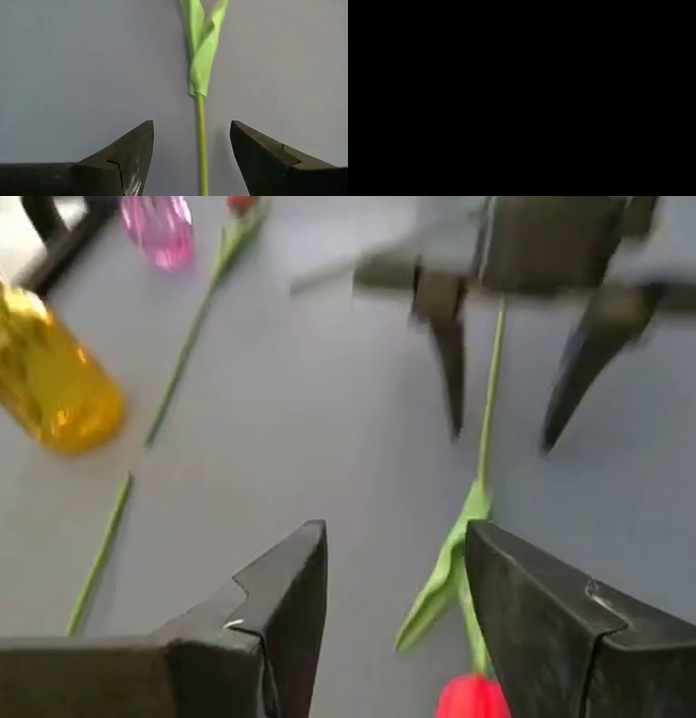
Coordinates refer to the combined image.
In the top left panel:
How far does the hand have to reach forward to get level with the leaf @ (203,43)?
Around 4.2 centimeters to go.

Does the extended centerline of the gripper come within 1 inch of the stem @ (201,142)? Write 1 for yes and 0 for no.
1

